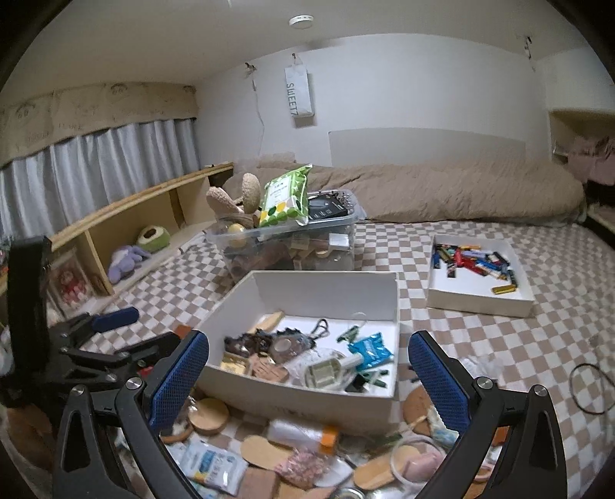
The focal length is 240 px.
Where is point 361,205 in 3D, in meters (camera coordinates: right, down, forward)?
(0.223, -0.254, 0.988)

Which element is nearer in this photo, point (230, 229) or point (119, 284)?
point (230, 229)

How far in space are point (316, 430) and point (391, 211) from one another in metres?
0.870

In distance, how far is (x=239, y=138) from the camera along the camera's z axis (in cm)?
127.5

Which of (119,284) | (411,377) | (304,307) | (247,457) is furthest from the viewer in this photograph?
(119,284)

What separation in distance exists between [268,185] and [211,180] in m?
0.754

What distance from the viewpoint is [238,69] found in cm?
103.6

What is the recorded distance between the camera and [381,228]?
90.9cm

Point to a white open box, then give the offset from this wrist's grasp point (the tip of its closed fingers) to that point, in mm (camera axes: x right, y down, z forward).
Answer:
(319, 286), offset (19, 9, 348)

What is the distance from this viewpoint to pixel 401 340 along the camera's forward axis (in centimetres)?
41.4

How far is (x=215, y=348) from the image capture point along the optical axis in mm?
391

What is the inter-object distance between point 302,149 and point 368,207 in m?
0.559

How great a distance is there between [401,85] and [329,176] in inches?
25.78

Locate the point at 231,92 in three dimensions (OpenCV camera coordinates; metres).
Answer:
(-0.481, -1.060, 1.125)

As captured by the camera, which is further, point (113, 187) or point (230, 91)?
point (230, 91)

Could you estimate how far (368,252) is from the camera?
748mm

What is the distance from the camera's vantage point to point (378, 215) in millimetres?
949

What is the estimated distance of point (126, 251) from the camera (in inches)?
29.63
